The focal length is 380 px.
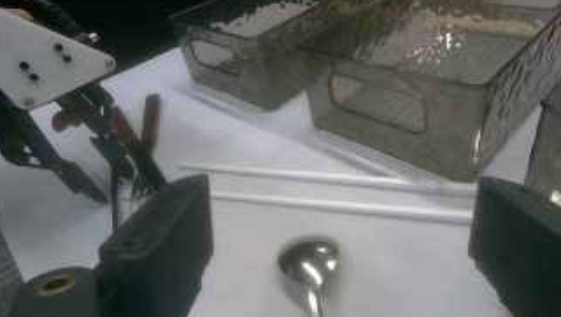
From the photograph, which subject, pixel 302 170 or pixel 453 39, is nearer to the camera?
pixel 302 170

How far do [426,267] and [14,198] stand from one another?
348 millimetres

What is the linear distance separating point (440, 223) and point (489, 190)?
0.155 metres

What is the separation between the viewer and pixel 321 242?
23.7 centimetres

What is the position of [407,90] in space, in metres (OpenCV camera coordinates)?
(0.082, -0.044, 0.242)

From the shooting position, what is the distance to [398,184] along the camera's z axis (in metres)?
0.267

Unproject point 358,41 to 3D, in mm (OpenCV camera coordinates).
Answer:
(73, -110, 356)

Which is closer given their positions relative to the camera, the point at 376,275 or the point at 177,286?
the point at 177,286

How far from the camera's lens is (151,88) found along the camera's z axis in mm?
482

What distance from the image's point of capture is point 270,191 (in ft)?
0.953

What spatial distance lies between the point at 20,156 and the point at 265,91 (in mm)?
203

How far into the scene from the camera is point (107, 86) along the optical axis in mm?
512

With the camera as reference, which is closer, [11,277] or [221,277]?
[221,277]

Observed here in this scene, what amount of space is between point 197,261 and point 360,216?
0.178m

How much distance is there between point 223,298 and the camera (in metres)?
0.223

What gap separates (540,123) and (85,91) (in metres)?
0.300

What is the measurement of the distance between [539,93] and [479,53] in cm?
11.9

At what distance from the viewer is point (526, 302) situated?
0.078 meters

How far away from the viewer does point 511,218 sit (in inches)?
3.26

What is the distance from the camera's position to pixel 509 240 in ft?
0.276

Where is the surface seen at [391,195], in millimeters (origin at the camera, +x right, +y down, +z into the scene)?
(78, 26, 261)

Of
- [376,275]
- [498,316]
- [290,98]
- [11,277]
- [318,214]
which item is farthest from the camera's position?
[11,277]

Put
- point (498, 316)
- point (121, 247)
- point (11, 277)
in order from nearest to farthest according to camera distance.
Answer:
1. point (121, 247)
2. point (498, 316)
3. point (11, 277)
